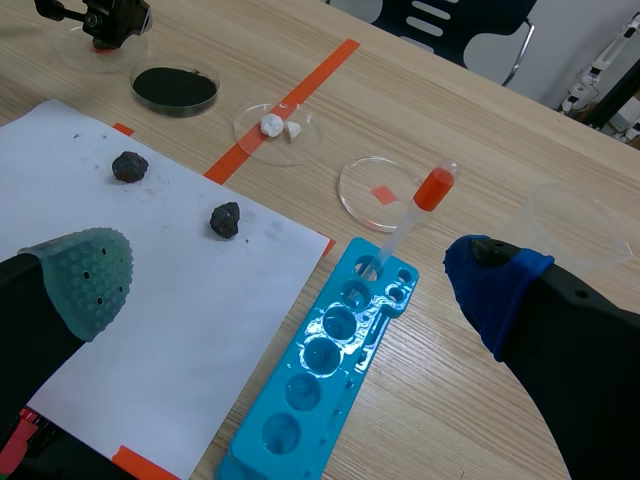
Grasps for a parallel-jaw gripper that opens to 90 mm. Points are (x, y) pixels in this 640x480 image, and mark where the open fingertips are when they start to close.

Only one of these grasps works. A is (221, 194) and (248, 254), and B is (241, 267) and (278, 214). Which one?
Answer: A

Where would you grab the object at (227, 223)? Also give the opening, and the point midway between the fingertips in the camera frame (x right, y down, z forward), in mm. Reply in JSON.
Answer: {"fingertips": [[197, 225], [252, 225]], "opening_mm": 45, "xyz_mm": [-84, -10, 324]}

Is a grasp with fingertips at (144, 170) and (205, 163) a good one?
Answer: No

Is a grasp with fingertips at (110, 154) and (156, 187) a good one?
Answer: Yes

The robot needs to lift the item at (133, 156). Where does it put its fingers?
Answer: [[100, 177], [160, 165]]

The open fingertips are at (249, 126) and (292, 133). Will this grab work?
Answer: No

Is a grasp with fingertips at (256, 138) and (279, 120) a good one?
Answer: Yes

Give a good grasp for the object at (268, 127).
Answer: [[256, 147], [283, 114]]

